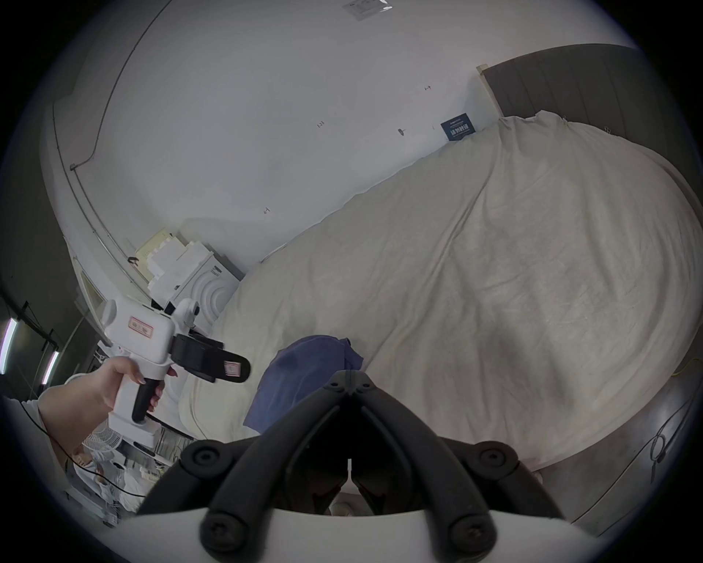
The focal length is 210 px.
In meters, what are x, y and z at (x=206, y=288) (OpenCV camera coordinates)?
(-1.048, 0.049, 1.264)

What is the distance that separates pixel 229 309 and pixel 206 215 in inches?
33.93

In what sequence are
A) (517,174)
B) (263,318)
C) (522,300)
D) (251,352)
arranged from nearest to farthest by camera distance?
(522,300) < (517,174) < (251,352) < (263,318)

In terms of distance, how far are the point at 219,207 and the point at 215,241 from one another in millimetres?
331

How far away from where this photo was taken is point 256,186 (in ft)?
3.891

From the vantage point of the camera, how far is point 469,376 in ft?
0.651

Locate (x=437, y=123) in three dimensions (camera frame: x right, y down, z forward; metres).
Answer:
(0.468, -0.862, 0.854)

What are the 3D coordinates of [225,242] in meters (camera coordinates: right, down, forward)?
(-1.039, -0.321, 1.490)

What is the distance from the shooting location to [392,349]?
0.291 meters

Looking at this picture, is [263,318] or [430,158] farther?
[430,158]

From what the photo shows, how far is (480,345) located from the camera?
0.703 ft

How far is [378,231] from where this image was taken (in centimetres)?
57.1

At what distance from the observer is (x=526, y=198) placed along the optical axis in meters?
0.295

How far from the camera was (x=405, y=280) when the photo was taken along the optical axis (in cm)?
37.6

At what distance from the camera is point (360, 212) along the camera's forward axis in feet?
2.617

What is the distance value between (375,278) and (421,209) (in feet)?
0.789

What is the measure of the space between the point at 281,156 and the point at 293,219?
426 mm

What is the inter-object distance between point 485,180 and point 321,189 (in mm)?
975

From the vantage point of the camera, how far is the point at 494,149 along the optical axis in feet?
1.575

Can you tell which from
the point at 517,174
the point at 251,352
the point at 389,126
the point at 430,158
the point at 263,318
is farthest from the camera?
the point at 389,126

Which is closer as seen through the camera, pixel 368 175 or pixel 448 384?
pixel 448 384

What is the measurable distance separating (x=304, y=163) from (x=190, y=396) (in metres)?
1.338

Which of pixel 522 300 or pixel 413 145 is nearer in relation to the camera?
pixel 522 300
